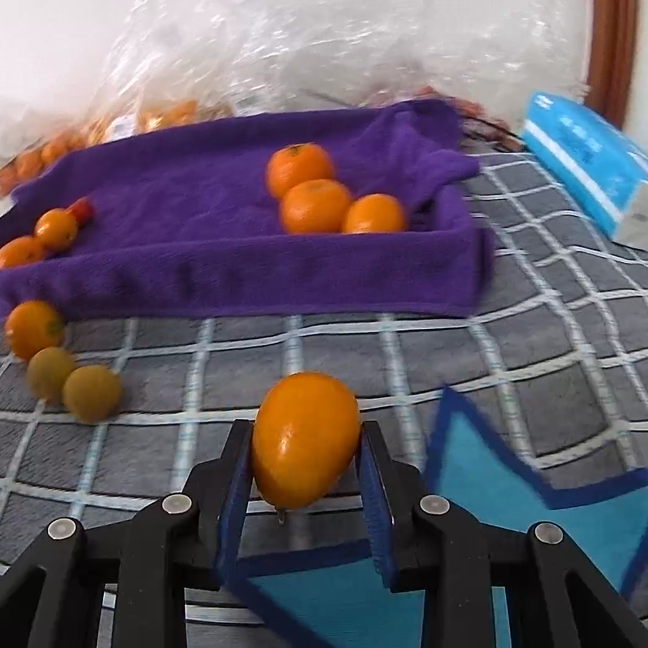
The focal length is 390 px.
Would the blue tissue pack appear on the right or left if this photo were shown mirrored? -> Left
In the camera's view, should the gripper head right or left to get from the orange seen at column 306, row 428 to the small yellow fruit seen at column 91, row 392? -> Left
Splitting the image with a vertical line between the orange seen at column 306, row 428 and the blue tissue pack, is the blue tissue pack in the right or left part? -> Right
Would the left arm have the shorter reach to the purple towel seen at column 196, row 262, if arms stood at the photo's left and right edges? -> Yes
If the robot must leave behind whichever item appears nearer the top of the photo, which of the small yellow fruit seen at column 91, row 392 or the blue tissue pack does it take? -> The small yellow fruit
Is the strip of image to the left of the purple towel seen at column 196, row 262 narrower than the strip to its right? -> Yes
